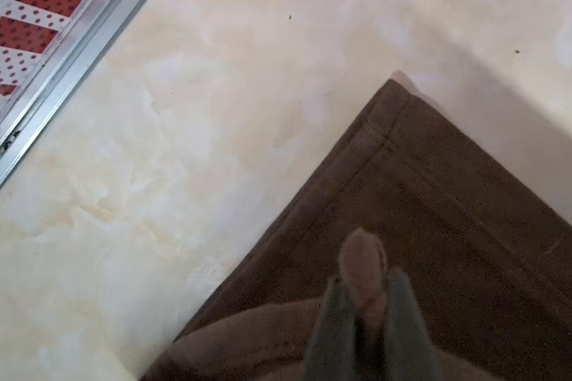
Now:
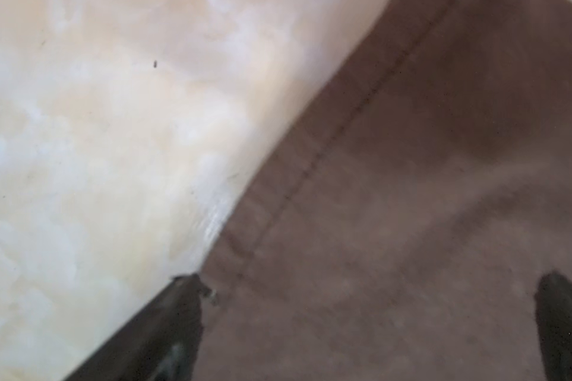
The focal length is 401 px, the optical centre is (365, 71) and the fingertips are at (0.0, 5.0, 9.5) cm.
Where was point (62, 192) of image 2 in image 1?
[212, 93]
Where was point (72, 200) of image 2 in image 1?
[218, 99]
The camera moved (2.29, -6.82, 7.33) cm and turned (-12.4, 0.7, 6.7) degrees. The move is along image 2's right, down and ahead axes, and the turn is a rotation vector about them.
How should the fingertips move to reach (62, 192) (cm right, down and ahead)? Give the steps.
Same point in image 1: (212, 93)
Lens distortion: small
With the camera's turn undone = (212, 93) rotated by (12.4, -0.7, -6.7) degrees = (204, 24)
Shift in y = 24 - 192 = -168 px
Pixels from centre = 24 - 71 = -47 px
Depth = (focal length * move down - pixels from centre * move ahead) / shift = (401 * (-6.82) - (-47) * 7.33) / (-168) = (-2734.82 - (-344.51)) / (-168) = -2390.31 / (-168) = 14.2 cm
Right of the camera ~ -10.8 cm
Down from the camera ~ 4.0 cm
From the fingertips = (right, down, depth) - fingertips = (-10.8, 4.0, 14.2) - (0.0, 5.0, 9.5) = (-10.8, -1.0, 4.7) cm
Between the fingers? no
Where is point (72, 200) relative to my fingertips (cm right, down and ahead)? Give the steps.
Same point in image 1: (218, 99)
Lens distortion: small
With the camera's turn undone = (218, 99) rotated by (12.4, -0.7, -6.7) degrees = (211, 29)
Shift in y = 29 - 200 = -171 px
Pixels from centre = 29 - 71 = -42 px
Depth = (focal length * move down - pixels from centre * move ahead) / shift = (401 * (-6.82) - (-42) * 7.33) / (-171) = (-2734.82 - (-307.86)) / (-171) = -2426.96 / (-171) = 14.2 cm
Right of the camera ~ -10.4 cm
Down from the camera ~ 4.3 cm
From the fingertips = (right, down, depth) - fingertips = (-10.4, 4.3, 14.2) - (0.0, 5.0, 9.5) = (-10.4, -0.7, 4.7) cm
Between the fingers? no
